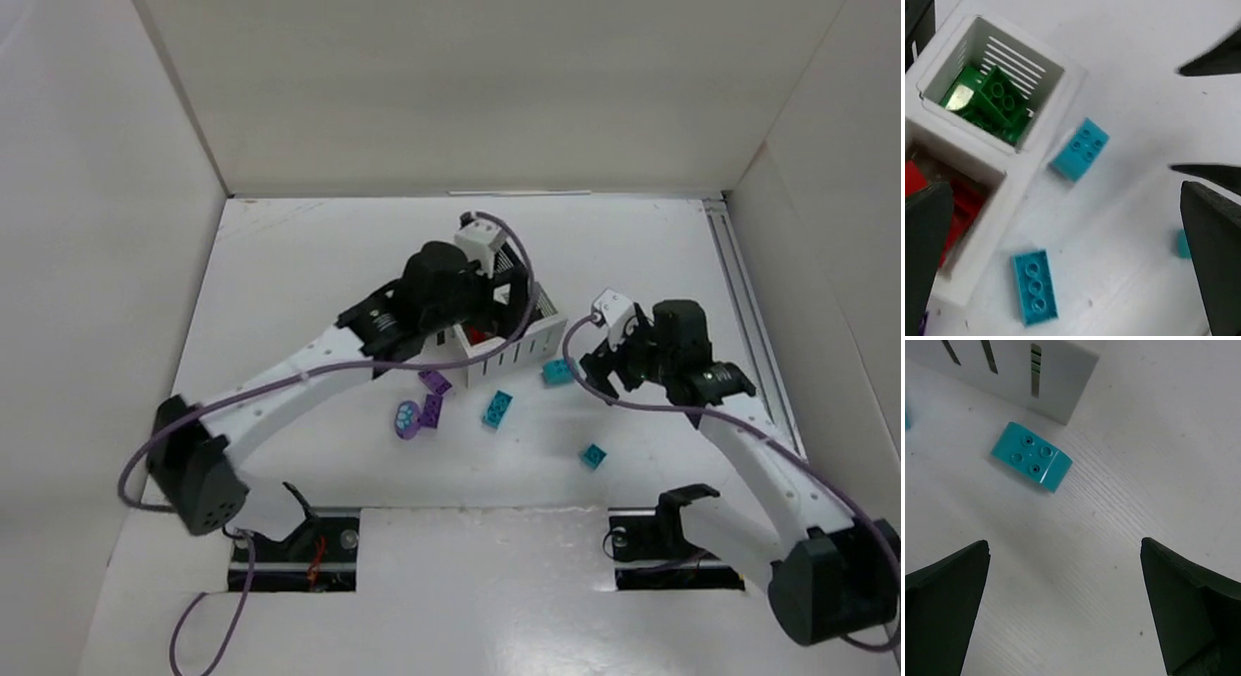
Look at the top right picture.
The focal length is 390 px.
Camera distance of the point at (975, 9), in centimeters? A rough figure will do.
27
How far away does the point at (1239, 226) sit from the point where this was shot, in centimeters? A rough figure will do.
10
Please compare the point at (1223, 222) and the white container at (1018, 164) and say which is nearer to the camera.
point at (1223, 222)
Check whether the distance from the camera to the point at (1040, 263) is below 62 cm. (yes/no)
yes
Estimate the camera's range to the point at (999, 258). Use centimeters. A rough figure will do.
37
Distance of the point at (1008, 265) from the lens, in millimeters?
375
